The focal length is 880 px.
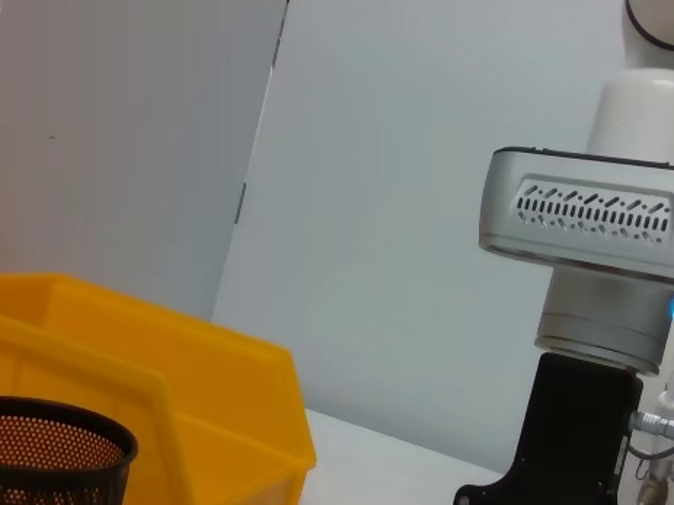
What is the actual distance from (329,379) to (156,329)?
367 millimetres

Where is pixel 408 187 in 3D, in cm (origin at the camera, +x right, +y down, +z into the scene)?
(7.1, -6.5, 88.3)

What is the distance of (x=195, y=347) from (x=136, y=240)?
8.93 inches

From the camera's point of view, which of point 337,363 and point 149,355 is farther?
point 337,363

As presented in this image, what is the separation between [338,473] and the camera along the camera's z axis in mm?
711

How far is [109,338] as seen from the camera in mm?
578

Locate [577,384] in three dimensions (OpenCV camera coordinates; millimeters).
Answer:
(103, 57, 382)

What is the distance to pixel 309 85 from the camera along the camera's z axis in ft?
2.981

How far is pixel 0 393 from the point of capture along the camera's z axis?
1.499 feet

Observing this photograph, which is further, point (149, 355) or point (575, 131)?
point (575, 131)

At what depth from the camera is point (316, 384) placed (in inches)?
35.85

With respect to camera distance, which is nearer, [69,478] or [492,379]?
[69,478]

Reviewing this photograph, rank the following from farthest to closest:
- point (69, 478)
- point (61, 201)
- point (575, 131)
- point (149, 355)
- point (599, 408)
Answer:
point (575, 131), point (61, 201), point (149, 355), point (599, 408), point (69, 478)

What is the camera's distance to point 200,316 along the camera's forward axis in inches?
35.78

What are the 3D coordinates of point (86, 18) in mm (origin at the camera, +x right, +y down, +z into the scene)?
(-172, -161, 618)

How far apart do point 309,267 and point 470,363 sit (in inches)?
7.51

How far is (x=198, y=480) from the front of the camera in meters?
0.544

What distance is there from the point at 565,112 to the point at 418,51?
0.154 meters

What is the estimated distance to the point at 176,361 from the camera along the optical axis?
1.837 feet

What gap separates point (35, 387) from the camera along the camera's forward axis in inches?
17.61

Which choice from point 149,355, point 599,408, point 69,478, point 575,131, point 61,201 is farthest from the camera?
point 575,131

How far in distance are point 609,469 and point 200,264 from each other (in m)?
0.570

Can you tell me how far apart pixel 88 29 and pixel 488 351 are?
47.2cm
